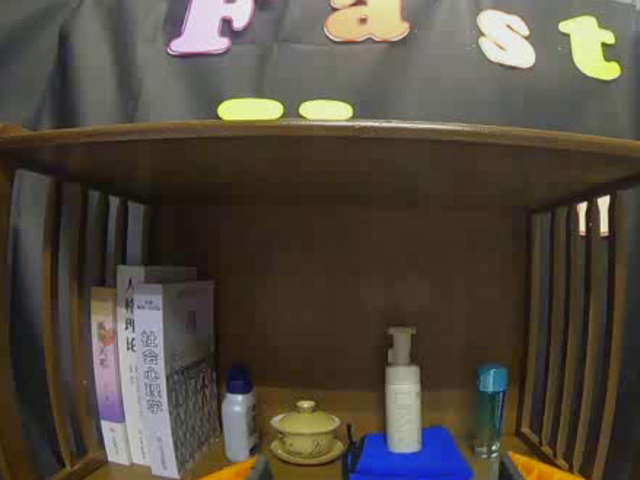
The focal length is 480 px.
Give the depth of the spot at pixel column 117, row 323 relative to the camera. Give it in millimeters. Roughly 482 millimeters
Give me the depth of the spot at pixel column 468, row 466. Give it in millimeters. Roughly 454 millimeters
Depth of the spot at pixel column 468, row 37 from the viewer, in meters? Roughly 1.199 meters
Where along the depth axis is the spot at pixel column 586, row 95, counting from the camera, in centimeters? Roughly 114.7 centimeters
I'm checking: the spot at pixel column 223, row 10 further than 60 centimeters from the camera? Yep
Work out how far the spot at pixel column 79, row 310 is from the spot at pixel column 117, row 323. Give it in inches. Roughly 1.8 inches
